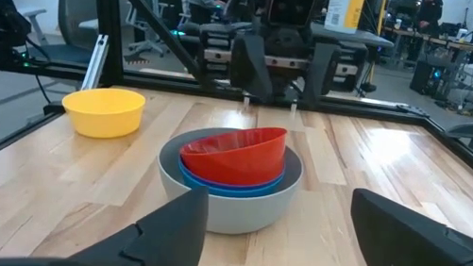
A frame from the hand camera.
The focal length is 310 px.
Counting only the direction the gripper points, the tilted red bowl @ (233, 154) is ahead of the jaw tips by 16.4 centimeters.
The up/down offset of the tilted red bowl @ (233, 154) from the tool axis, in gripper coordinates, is 4.9 centimeters down.
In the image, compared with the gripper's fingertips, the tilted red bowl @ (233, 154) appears higher.
